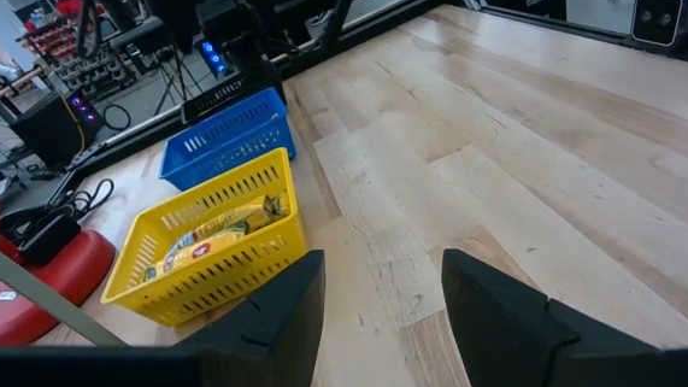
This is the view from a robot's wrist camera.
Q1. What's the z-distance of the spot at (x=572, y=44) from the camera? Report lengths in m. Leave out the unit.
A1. 0.420

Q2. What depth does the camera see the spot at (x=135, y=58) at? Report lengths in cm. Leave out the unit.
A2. 108.1

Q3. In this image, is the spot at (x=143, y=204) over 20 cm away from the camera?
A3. yes

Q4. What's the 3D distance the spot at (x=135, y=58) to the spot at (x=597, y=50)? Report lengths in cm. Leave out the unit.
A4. 110.6

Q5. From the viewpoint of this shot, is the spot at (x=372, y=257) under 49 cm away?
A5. yes

